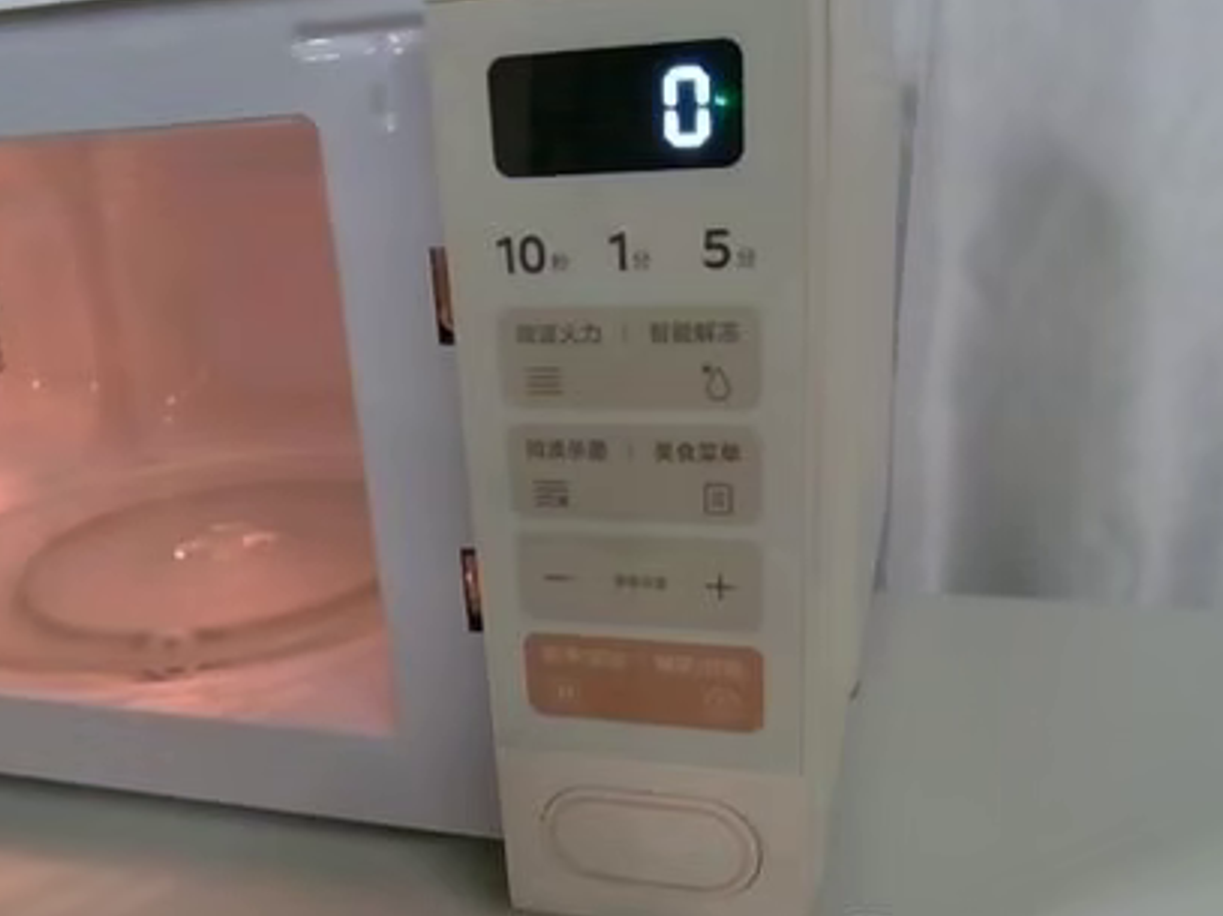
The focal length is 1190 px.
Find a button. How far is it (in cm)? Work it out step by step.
Position in the image: (647, 839)
Opposite edges: (549, 830), (758, 851)
Size in the image = sqrt((758 - 549)**2 + (851 - 830)**2) = 210 px
Real size ~ 5.5 cm
Depth = focal length * real size / size in the image = 1190 * 5.5 / 210 = 31.2 cm
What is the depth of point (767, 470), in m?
0.259
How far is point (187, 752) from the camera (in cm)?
36.9
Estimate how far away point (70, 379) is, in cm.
61.2
